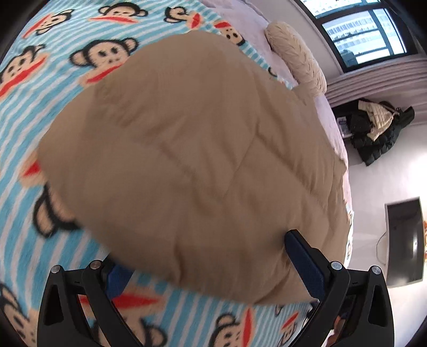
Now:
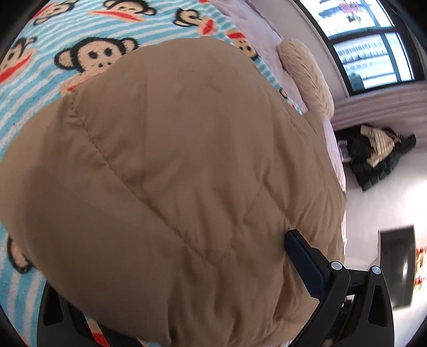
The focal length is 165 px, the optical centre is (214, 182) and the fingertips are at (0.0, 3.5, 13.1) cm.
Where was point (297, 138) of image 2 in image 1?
[284, 103]
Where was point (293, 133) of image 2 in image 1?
[279, 100]
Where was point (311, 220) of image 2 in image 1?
[308, 168]
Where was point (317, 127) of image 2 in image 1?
[307, 99]
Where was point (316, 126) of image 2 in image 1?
[306, 98]
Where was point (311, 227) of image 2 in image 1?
[309, 175]
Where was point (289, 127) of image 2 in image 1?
[275, 95]
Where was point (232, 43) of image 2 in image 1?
[219, 32]
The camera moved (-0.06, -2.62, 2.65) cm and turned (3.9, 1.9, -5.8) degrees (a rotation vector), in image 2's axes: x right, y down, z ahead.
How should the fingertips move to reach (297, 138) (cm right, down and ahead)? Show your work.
Match in image 1: (284, 103)
Lens distortion: too large to triangulate
Depth: about 11.4 cm
Right of the camera: about 6.4 cm
Down from the camera: about -3.4 cm
From the fingertips = (right, down, depth) - fingertips = (6.4, -3.4, 11.4) - (0.0, 3.5, 13.1) = (6.4, -6.9, -1.7) cm
If I closed now, would that point be between the fingertips? no
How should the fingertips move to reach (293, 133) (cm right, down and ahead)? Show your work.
Match in image 1: (279, 100)
Lens distortion: too large to triangulate
Depth: about 11.3 cm
Right of the camera: about 6.1 cm
Down from the camera: about -3.7 cm
From the fingertips = (right, down, depth) - fingertips = (6.1, -3.7, 11.3) - (0.0, 3.5, 13.1) = (6.1, -7.2, -1.8) cm
If I closed now, would that point be between the fingertips? no
